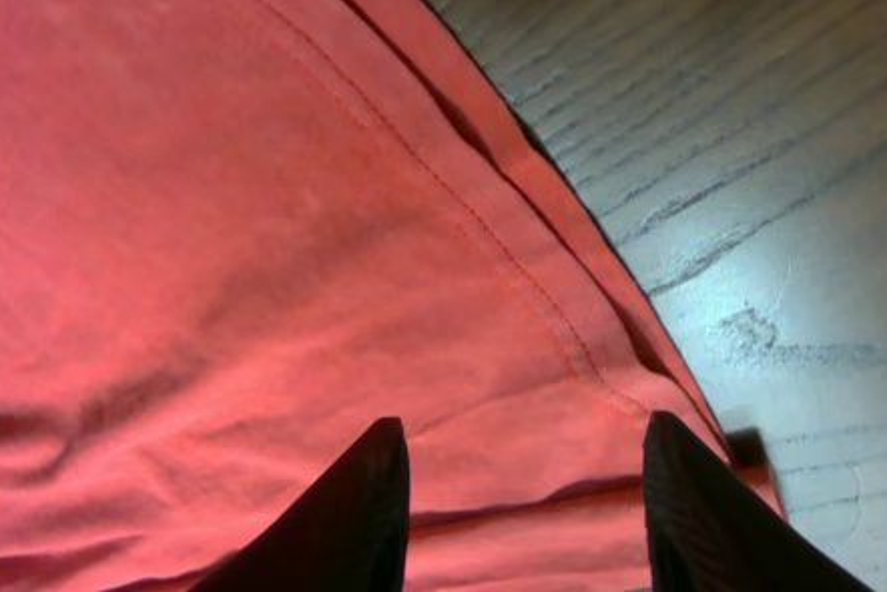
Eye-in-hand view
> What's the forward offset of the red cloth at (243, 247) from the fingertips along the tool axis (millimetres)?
approximately 84mm
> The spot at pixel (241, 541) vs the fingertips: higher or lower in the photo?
lower
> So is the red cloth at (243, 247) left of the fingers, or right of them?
left
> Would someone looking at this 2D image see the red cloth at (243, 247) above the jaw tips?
yes
